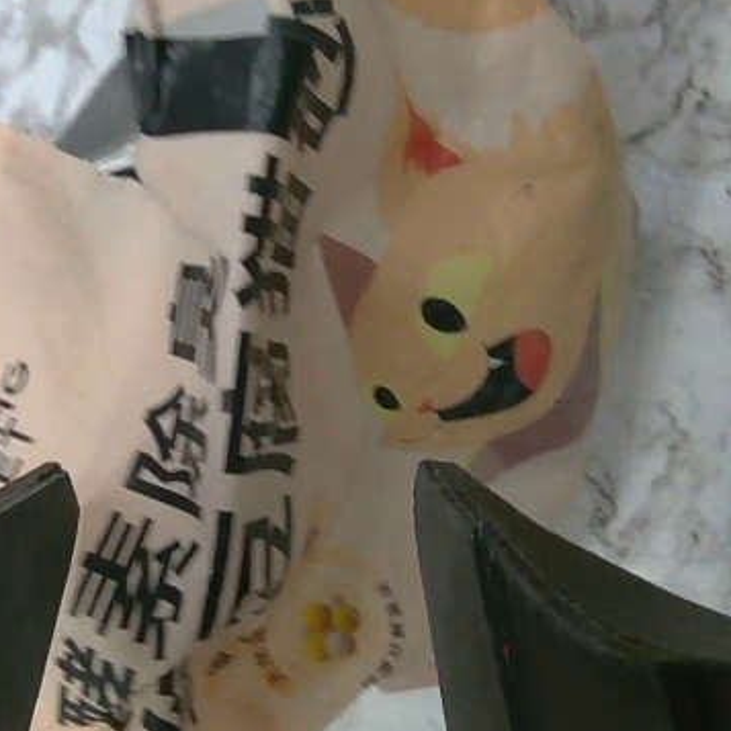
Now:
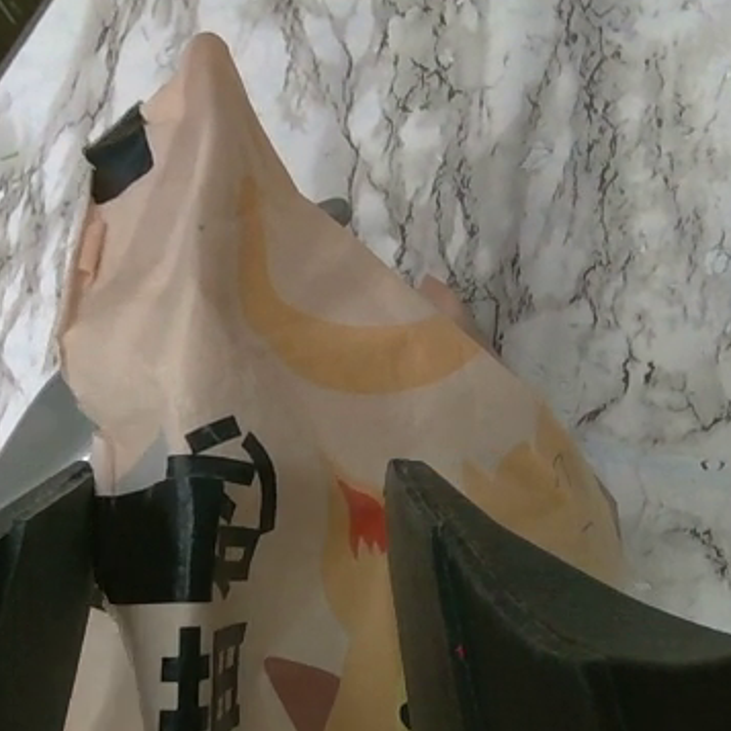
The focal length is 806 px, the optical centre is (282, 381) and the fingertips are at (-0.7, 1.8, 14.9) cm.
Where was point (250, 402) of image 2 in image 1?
out of view
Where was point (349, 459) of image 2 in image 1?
[415, 83]
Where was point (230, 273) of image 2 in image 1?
out of view
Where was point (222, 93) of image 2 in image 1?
out of view
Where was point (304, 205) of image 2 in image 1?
out of view
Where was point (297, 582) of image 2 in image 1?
[356, 174]
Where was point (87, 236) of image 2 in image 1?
out of view
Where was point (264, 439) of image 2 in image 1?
[353, 30]
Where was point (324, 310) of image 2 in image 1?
out of view
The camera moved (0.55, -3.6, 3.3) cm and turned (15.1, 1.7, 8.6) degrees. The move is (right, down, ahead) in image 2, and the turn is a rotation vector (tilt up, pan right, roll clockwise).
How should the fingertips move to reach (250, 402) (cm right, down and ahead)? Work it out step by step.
Match in image 1: out of view, so can't triangulate
Estimated depth ≈ 13.0 cm
Right of the camera = (x - centre x) × depth / focal length = (250 - 282) × 13.0 / 806 = -0.5 cm
Down from the camera = (y - centre y) × depth / focal length = (402 - 381) × 13.0 / 806 = 0.3 cm
From the fingertips = (right, down, depth) - fingertips = (-0.5, 0.3, 13.0) - (-0.7, 1.8, 14.9) = (0.2, -1.5, -1.9) cm
Between the fingers? no
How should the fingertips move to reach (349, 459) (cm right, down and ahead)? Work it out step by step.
Match in image 1: (415, 83)
Lens distortion: small
With the camera's turn undone = (415, 83) rotated by (-15.1, -1.7, -8.6) degrees = (356, 294)
Disparity in y = 294 - 459 = -165 px
Pixels from centre = 294 - 381 = -87 px
Depth = (focal length × move down - pixels from centre × move ahead) / disparity = (806 × (-3.6) - (-87) × 3.3) / (-165) = (-2901.6 - (-287.1)) / (-165) = -2614.5 / (-165) = 15.8 cm
Right of the camera = (x - centre x) × depth / focal length = (349 - 282) × 15.8 / 806 = 1.3 cm
Down from the camera = (y - centre y) × depth / focal length = (459 - 381) × 15.8 / 806 = 1.5 cm
From the fingertips = (right, down, depth) - fingertips = (1.3, 1.5, 15.8) - (-0.7, 1.8, 14.9) = (2.0, -0.3, 0.9) cm
Between the fingers? maybe
